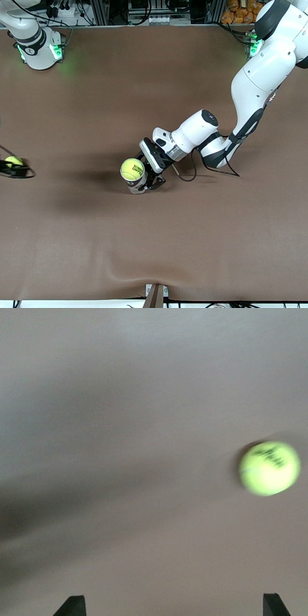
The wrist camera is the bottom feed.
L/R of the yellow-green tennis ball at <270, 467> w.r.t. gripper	right
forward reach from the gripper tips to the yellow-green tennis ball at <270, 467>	0.210 m
